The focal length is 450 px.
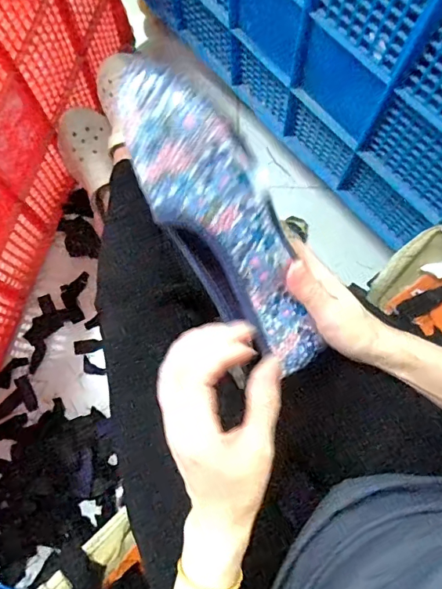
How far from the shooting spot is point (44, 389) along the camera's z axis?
82.7 cm

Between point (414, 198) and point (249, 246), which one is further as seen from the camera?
point (414, 198)

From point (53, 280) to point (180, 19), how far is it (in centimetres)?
56.5

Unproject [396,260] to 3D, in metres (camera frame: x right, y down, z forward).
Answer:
(0.187, -0.036, 0.479)

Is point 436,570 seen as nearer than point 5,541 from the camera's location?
Yes

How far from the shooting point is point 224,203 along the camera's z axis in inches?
11.79

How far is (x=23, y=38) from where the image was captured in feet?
2.148

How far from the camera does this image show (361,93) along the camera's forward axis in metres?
0.593

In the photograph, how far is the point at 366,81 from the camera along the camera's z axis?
570 millimetres

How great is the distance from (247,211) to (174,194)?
0.050m

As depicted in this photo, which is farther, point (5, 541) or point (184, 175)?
point (5, 541)

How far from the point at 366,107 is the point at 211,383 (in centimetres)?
48.9

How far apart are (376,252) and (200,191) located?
0.644 m

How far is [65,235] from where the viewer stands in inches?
35.31

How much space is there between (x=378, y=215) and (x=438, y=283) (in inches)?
13.31

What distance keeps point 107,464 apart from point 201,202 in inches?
25.76

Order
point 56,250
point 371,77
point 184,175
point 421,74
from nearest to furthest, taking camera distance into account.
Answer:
point 184,175 → point 421,74 → point 371,77 → point 56,250

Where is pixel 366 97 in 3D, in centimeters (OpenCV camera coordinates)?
(19.1, -25.9, 59.2)

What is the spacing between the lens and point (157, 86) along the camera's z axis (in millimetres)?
270

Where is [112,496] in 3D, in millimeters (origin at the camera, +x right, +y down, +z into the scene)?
(-190, 353, 788)

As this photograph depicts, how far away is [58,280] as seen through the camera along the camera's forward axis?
0.876 m

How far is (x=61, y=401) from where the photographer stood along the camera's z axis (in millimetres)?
824

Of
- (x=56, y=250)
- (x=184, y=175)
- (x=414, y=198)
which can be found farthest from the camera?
(x=56, y=250)
